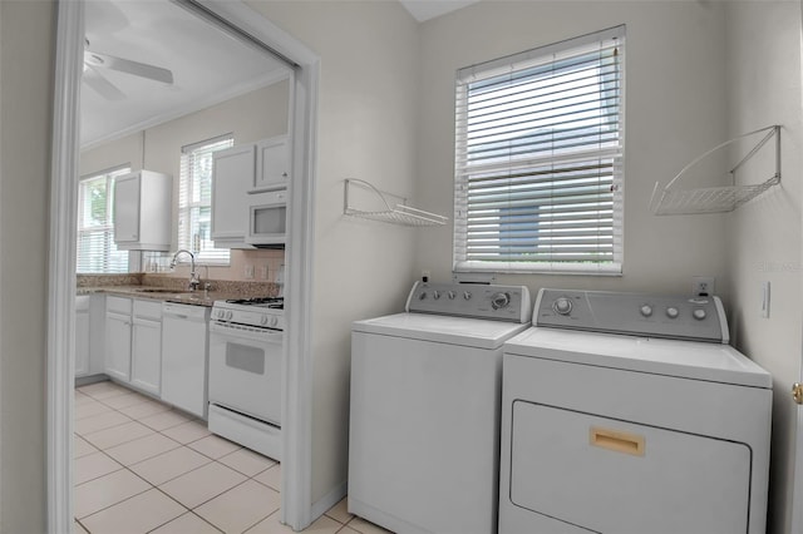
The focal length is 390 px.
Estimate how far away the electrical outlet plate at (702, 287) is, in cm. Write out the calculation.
Edges: (692, 286), (714, 286)
Real size ≈ 10.2 cm
Apparent size = 714 − 692 = 22 px
Depth = focal length × real size ÷ apparent size = 390 × 10.2 ÷ 22 = 180.8 cm
